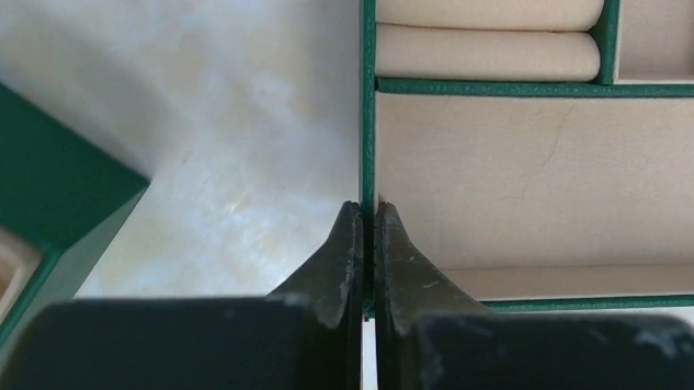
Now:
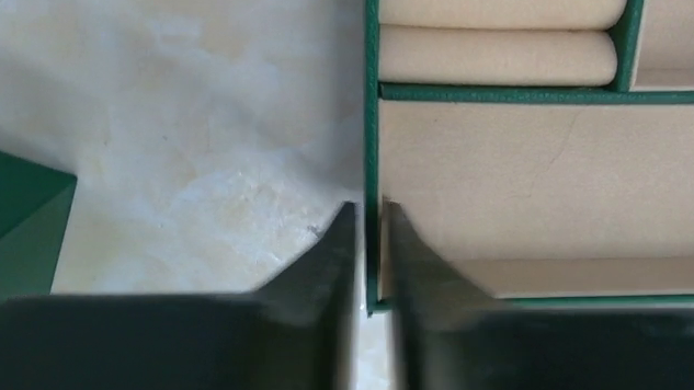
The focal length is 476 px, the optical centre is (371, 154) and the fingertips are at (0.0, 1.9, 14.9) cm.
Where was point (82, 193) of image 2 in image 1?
[150, 196]
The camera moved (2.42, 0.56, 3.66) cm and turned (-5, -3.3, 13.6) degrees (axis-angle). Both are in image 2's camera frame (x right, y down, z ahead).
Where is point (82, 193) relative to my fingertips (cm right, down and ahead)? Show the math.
Same point in image 1: (150, 196)
Lens distortion: small
With the camera's turn undone = (150, 196) rotated by (5, 3.3, -13.6) degrees = (195, 200)
Disparity in x = 195 − 82 = 113 px
Pixels from centre = 195 − 371 = -176 px
Depth = (focal length × move right − pixels from centre × move ahead) ÷ disparity = (476 × 2.42 − (-176) × 3.66) ÷ 113 = (1151.92 − (-644.16)) ÷ 113 = 1796.08 ÷ 113 = 15.9 cm
Right of the camera = (x − centre x) × depth ÷ focal length = (82 − 371) × 15.9 ÷ 476 = -9.7 cm
Down from the camera = (y − centre y) × depth ÷ focal length = (193 − 154) × 15.9 ÷ 476 = 1.3 cm
From the fingertips = (right, down, depth) − fingertips = (-9.7, 1.3, 15.9) − (0.0, 1.9, 14.9) = (-9.7, -0.6, 1.0) cm
If I closed now, would that point be between the fingertips? no
